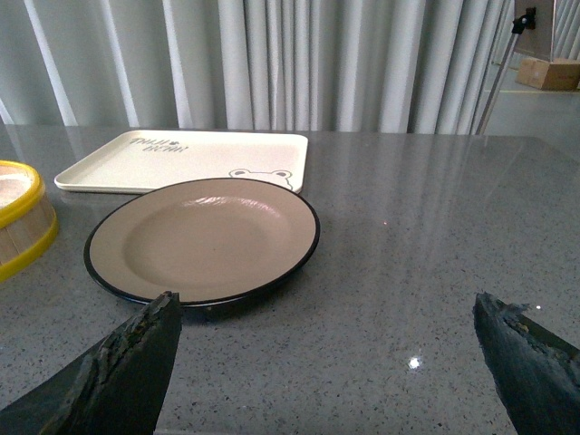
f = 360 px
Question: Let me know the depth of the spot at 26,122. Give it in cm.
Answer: about 82.6cm

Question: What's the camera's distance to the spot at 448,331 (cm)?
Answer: about 30.2cm

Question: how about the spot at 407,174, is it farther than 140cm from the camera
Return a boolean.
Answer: false

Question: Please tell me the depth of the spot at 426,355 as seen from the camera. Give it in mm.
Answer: about 281mm

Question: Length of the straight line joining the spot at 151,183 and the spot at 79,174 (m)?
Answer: about 0.126m

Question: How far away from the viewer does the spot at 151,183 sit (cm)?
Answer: about 55.0cm

